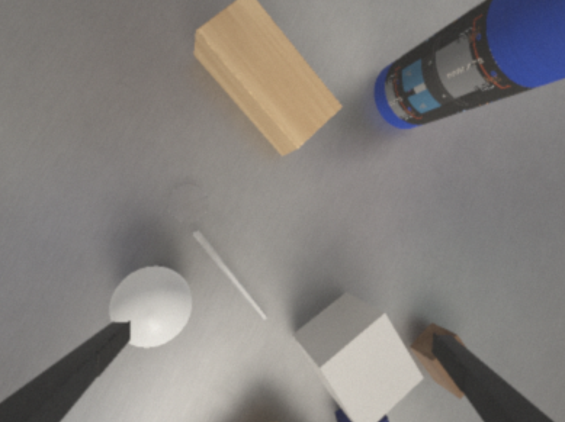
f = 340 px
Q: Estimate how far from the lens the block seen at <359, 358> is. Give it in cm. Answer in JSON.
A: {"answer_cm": 20.0}
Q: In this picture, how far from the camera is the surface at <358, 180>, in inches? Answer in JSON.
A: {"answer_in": 9.9}
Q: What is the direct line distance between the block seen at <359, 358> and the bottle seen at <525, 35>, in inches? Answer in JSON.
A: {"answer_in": 7.1}
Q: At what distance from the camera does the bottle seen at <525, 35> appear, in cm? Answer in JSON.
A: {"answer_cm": 14.4}
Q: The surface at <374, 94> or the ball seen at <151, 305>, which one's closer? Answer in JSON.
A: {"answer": "ball seen at <151, 305>"}
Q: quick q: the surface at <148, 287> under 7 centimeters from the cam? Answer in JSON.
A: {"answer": false}
